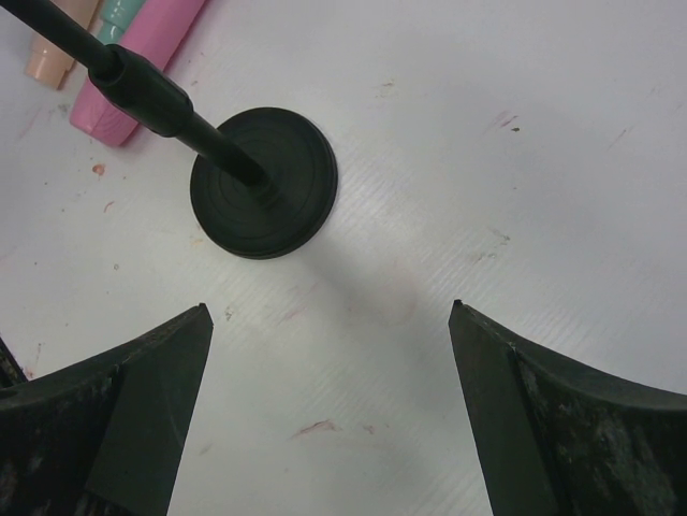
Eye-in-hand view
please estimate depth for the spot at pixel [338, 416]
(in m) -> 0.271 m.
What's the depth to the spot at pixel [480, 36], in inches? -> 11.2 in.
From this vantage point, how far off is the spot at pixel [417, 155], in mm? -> 283 mm.
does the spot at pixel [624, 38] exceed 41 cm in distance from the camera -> No.
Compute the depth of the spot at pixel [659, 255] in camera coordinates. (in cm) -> 24.0 cm.
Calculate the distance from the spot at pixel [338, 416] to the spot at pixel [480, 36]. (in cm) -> 27.1 cm.
